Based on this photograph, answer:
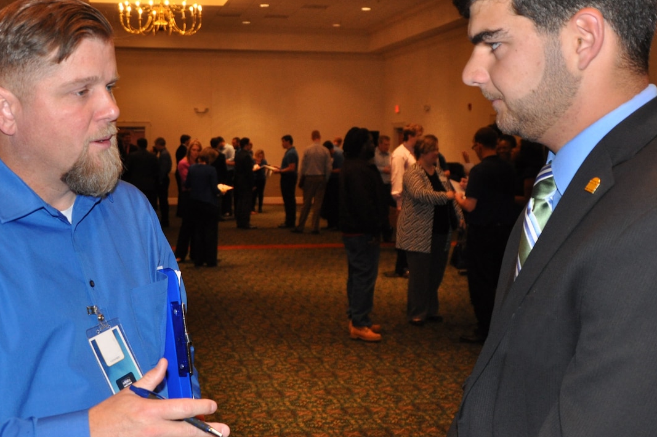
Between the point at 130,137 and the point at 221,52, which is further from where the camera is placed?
the point at 221,52

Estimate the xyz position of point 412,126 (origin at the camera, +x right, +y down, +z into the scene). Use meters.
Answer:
(0.96, -1.06, 8.36)

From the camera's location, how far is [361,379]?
511 cm

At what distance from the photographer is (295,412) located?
448cm

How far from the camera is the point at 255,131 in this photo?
20258 mm

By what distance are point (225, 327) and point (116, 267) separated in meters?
5.03

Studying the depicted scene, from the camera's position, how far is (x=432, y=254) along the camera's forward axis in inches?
257

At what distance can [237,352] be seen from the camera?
567cm

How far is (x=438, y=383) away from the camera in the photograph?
502 centimetres

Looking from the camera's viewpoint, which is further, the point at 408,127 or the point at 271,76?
the point at 271,76

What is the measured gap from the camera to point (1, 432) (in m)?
1.12

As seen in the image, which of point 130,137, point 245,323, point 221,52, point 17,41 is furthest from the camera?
point 221,52

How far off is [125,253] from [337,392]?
3.47 m

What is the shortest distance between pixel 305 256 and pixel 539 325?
956cm

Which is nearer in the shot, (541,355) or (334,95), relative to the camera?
(541,355)

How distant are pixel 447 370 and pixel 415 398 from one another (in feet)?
2.23

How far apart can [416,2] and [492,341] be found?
49.3ft

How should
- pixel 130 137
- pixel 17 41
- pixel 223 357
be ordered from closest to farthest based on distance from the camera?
pixel 17 41 < pixel 223 357 < pixel 130 137

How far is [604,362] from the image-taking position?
0.97 metres

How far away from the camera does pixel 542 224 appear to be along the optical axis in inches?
52.1

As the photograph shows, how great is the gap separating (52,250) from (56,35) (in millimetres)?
410

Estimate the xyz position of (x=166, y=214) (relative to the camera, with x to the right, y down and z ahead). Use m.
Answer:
(-3.44, -0.09, 15.32)

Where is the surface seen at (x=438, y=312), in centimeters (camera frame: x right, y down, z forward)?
(106, 90, 710)
